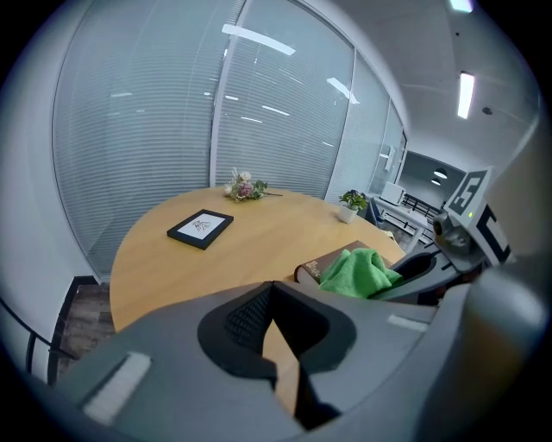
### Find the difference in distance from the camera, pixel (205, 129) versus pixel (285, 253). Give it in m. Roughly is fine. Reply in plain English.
Taking pixel (285, 253) as the reference, pixel (205, 129) is farther away by 0.28 metres.

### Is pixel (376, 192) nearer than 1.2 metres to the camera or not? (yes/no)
No

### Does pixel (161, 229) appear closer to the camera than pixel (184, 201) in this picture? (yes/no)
Yes

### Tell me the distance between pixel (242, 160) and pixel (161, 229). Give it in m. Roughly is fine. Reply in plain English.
The estimated distance from pixel (161, 229) to pixel (242, 160) is 0.63 metres.

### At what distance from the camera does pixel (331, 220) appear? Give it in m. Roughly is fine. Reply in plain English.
The camera is separated from pixel (331, 220) by 0.54 metres.

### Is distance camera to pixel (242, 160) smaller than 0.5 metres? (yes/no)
No

